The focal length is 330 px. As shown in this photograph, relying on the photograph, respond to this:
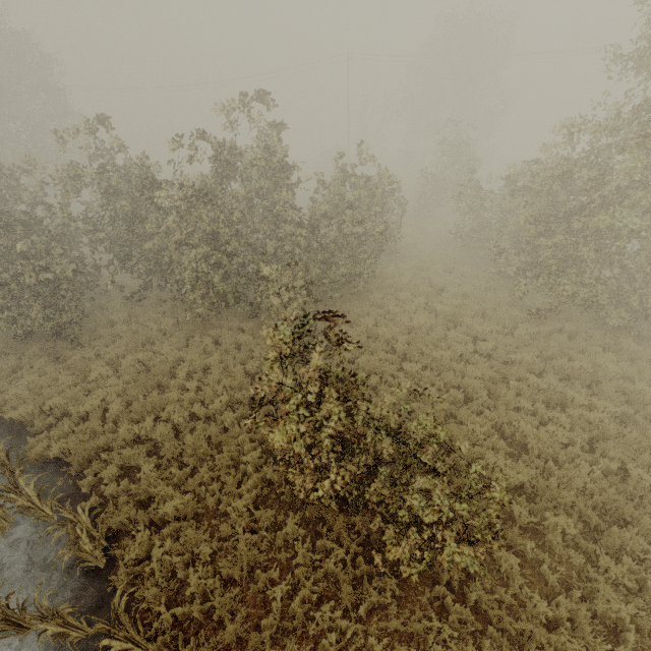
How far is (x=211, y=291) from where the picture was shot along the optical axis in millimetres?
11445

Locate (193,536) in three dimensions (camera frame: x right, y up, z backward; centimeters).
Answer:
(-257, -412, -636)

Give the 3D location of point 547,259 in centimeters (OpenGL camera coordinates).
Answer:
(722, 213, -1058)

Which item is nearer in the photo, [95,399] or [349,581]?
[349,581]

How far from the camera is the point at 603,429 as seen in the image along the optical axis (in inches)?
314

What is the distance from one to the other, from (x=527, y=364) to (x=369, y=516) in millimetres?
7194

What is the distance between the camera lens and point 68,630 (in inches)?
205

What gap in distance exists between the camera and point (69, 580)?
6.22 m

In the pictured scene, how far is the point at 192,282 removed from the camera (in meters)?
11.0

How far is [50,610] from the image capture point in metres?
5.07

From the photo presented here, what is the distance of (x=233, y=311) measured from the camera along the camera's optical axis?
1399cm

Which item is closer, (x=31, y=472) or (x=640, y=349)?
(x=31, y=472)

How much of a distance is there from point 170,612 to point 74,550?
2.07 meters

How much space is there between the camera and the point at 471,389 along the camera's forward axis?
9.35 meters

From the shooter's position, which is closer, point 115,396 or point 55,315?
point 115,396

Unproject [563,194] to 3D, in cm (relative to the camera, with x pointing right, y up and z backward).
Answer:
(760, 419, -1042)

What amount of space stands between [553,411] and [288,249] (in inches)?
375

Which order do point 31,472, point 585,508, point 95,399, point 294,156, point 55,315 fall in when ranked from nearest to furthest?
1. point 585,508
2. point 31,472
3. point 95,399
4. point 55,315
5. point 294,156

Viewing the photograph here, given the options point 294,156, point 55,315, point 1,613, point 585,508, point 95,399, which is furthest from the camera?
point 294,156

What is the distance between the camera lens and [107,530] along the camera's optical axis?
22.1 ft

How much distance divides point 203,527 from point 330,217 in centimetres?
1179
